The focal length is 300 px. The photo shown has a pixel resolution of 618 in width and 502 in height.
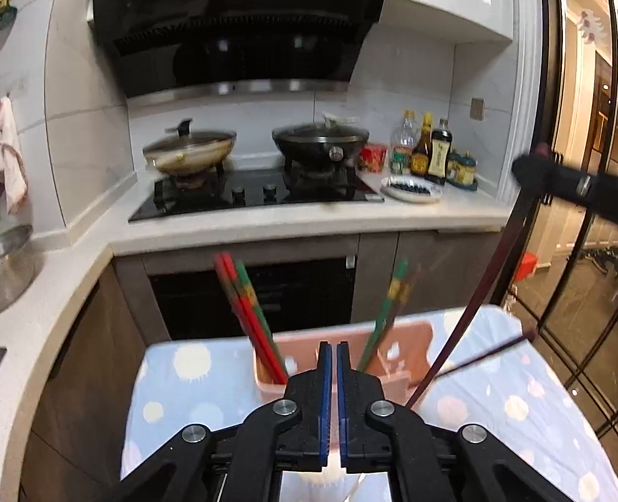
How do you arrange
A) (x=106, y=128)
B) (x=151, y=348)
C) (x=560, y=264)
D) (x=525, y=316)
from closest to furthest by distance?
(x=151, y=348) → (x=106, y=128) → (x=525, y=316) → (x=560, y=264)

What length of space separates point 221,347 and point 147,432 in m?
0.17

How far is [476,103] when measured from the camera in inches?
39.63

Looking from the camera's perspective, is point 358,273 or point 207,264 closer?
point 207,264

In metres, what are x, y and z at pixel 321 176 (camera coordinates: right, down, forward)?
(0.041, -0.250, 0.971)

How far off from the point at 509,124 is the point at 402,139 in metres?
0.48

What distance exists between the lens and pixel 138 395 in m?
0.34

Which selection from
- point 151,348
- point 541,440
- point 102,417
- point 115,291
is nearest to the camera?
point 541,440

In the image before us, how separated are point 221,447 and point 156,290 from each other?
807 millimetres

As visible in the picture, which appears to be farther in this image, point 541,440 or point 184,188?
point 184,188

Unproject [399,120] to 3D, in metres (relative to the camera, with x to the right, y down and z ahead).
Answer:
(0.399, -0.601, 1.201)

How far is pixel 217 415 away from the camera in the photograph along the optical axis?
0.33 m

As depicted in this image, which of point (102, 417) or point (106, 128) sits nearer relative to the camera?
point (102, 417)

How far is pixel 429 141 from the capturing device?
1.06 meters

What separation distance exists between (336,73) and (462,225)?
0.73 metres

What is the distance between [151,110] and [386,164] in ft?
3.42

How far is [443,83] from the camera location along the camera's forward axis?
113.7 centimetres

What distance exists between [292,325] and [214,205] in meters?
0.44

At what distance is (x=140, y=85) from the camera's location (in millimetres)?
858

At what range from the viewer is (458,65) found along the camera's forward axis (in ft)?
3.46

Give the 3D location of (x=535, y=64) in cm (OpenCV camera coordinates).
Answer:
(75.7, -67.6, 63.4)

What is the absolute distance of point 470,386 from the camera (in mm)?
364

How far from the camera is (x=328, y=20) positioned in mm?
733
